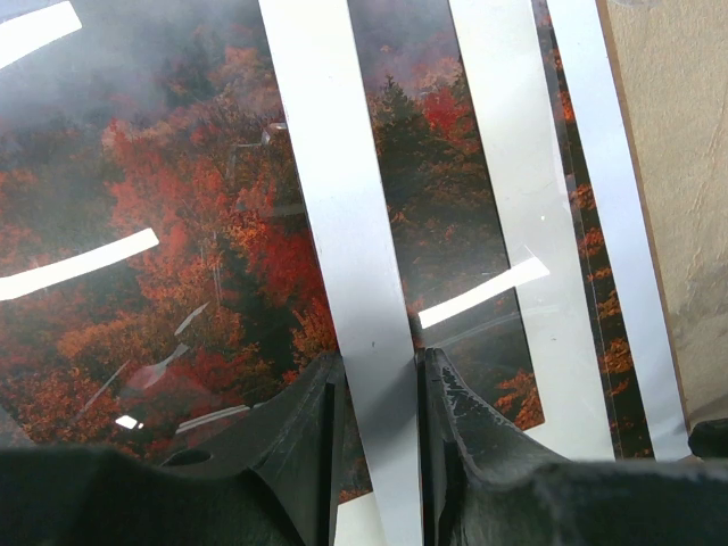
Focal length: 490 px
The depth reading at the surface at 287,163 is 143 millimeters.
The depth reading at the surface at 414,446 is 166 millimeters.
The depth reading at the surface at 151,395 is 153 millimeters.
